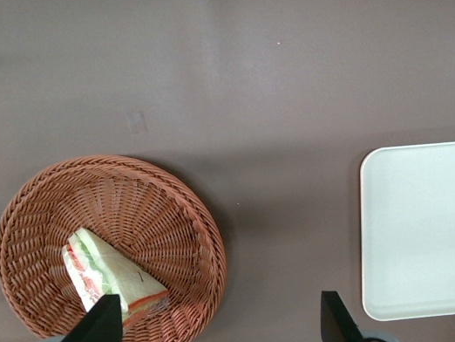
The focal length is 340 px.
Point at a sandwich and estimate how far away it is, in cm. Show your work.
Pixel: (108, 278)
Edge pixels: (85, 311), (126, 257)
Size in pixels = √((126 - 85)² + (311 - 257)²) = 68 px
True size ≈ 8.0 cm
Distance from the camera = focal length · true size / size in pixels = 340 · 8.0 / 68 = 40.0 cm
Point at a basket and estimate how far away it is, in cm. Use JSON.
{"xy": [150, 213], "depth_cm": 46.6}
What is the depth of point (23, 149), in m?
0.46
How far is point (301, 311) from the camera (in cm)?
51.4
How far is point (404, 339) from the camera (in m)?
0.53
